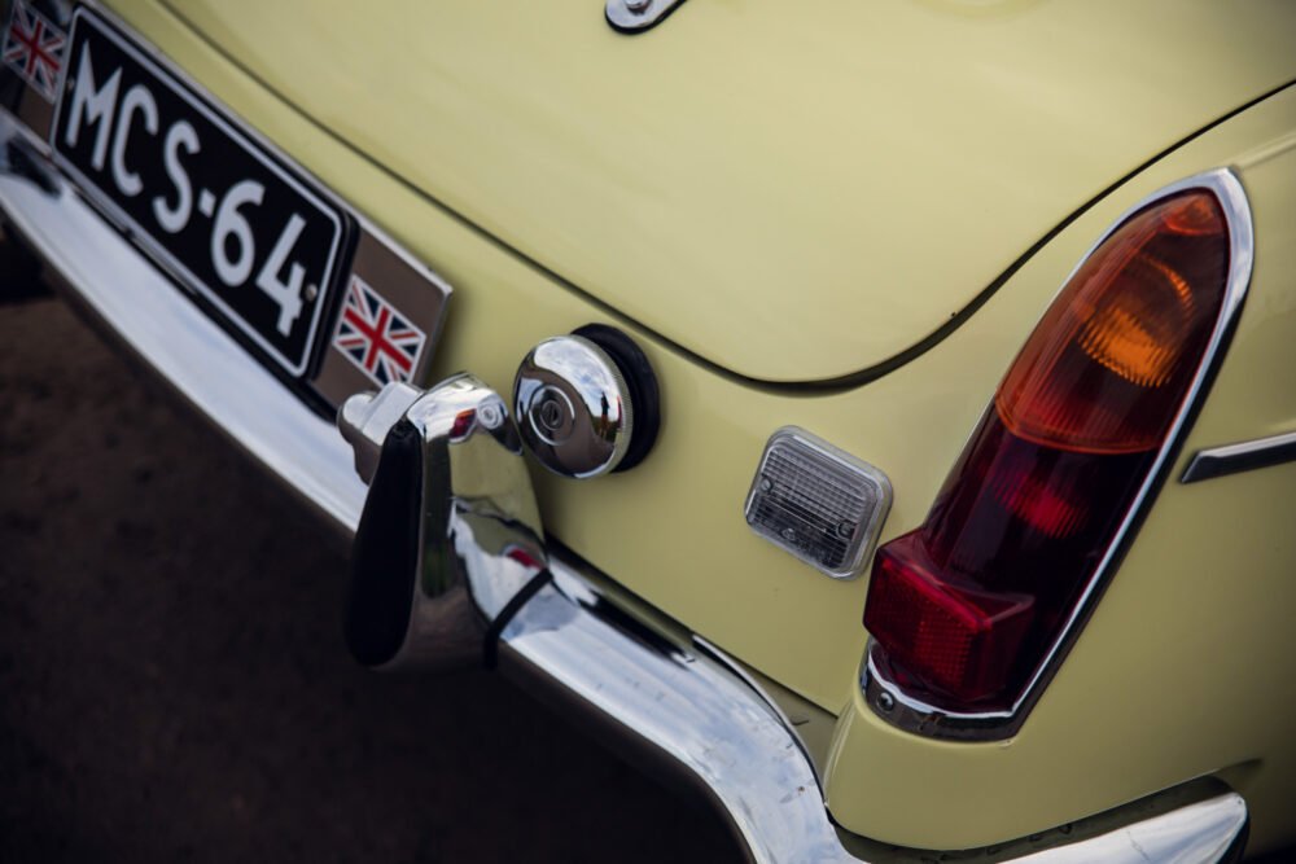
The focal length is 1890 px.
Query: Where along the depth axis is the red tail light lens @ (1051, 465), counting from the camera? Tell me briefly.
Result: 70.0 cm or so.
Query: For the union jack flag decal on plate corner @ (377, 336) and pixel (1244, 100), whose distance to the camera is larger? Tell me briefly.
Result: The union jack flag decal on plate corner @ (377, 336).
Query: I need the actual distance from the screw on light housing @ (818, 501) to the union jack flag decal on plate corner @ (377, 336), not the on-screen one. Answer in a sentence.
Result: The distance is about 22.1 cm.
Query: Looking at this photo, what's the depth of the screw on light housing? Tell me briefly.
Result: About 75.3 cm.
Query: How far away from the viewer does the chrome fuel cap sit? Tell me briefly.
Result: About 77.9 cm.
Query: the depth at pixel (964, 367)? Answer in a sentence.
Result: It's about 73.1 cm away.
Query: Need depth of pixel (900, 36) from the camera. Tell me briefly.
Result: Depth: 77.9 cm.
